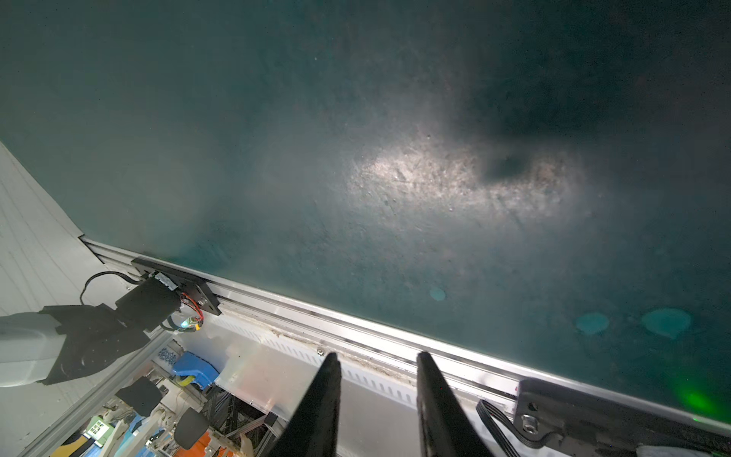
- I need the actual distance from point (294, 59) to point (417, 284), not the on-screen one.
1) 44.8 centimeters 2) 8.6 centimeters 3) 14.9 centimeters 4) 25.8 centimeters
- 3)
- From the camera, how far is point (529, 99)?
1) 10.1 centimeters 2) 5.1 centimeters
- 1)
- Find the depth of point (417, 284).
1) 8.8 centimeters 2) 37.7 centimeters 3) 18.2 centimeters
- 3)
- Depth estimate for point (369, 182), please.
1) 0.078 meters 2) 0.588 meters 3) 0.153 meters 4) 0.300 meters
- 3)
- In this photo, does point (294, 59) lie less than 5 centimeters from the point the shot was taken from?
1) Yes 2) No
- 2)
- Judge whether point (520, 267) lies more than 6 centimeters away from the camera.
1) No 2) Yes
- 2)
